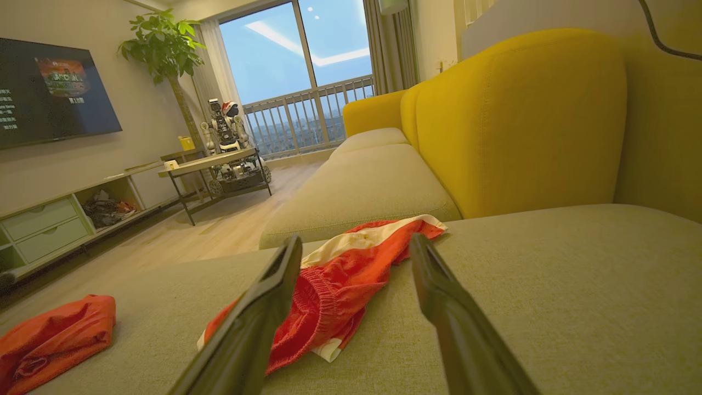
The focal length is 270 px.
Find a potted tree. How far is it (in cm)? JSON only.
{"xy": [164, 43], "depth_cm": 223.2}
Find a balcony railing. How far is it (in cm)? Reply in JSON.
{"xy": [307, 109], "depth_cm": 331.4}
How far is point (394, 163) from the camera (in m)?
1.078
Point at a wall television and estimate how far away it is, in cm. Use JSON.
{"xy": [55, 88], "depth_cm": 171.2}
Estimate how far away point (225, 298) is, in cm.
39.0
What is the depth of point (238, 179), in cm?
262.9
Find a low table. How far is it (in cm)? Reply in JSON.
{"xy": [214, 162], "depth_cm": 191.4}
